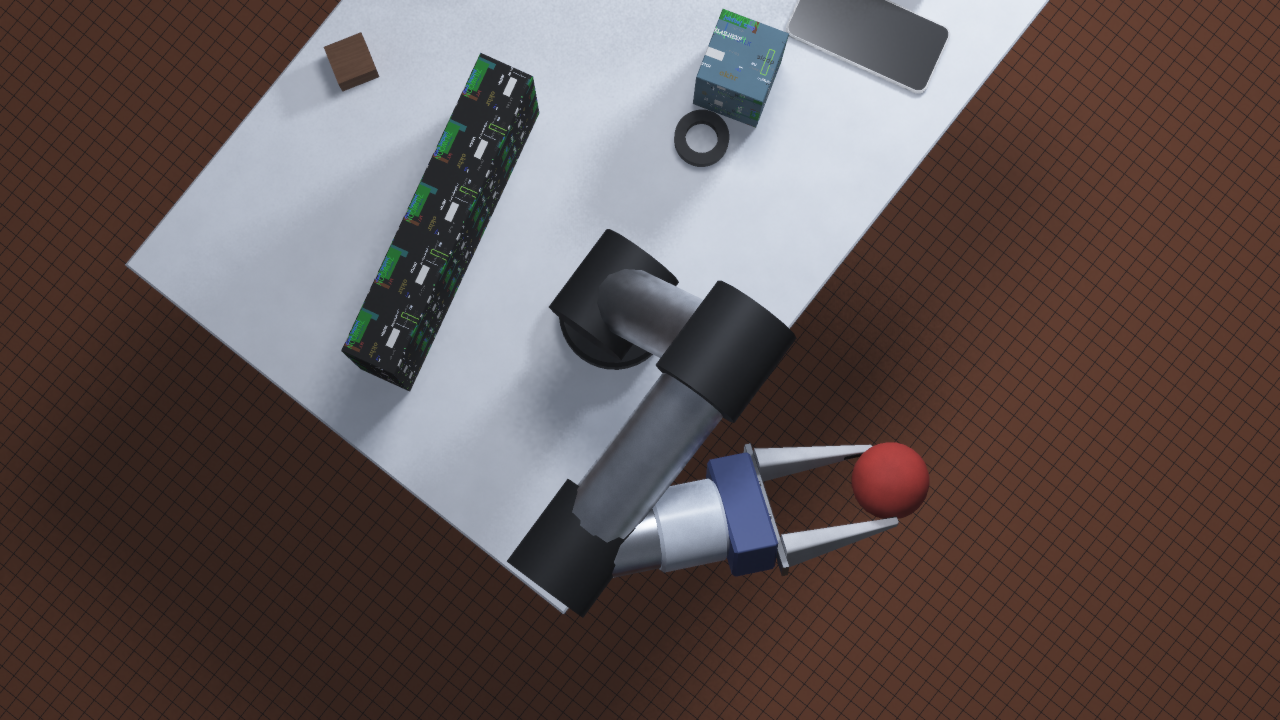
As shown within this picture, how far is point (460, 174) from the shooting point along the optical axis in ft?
8.294

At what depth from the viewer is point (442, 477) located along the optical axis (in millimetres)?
2689

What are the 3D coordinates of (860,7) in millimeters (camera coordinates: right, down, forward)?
(219, -349, 2726)

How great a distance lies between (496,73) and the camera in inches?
99.88

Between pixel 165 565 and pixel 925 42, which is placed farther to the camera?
pixel 165 565

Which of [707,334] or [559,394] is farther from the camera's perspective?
[559,394]

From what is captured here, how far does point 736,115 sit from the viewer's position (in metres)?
2.698

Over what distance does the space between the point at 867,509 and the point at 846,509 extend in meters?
0.940

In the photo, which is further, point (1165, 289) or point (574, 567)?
point (1165, 289)

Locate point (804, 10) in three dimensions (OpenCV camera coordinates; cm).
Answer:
(16.3, -34.6, 272.6)

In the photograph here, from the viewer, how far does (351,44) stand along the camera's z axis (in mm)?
2689

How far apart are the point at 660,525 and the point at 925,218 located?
1.124 m

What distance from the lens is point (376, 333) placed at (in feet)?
8.247

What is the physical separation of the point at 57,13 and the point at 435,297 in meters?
1.088

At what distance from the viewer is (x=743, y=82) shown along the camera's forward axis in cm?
258.9

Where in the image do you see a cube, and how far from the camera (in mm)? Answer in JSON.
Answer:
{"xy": [351, 61], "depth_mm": 2687}

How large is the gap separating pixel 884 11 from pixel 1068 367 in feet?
2.645

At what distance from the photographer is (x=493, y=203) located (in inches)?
105.49
